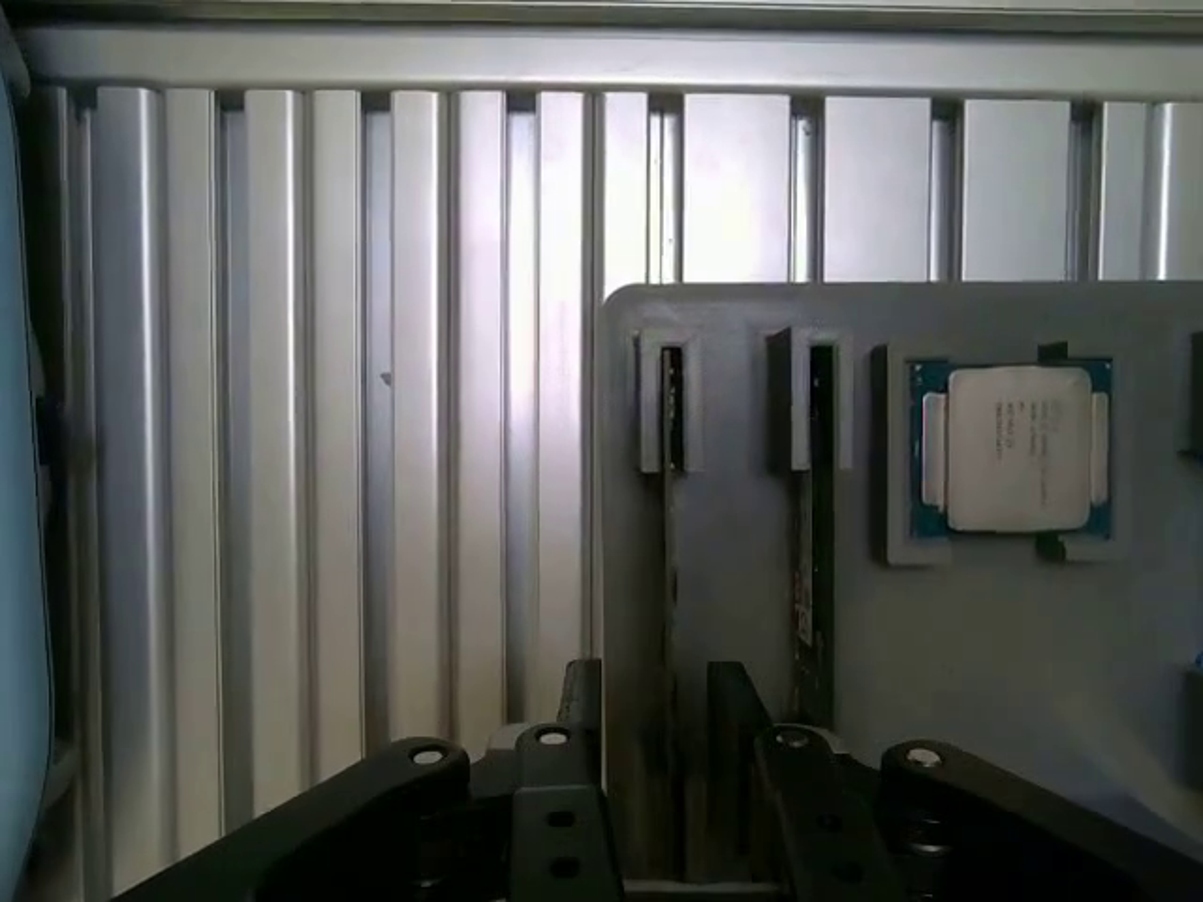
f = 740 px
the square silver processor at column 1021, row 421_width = 3.8 cm
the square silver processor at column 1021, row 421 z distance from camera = 18.9 cm
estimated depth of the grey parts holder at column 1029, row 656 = 20.4 cm
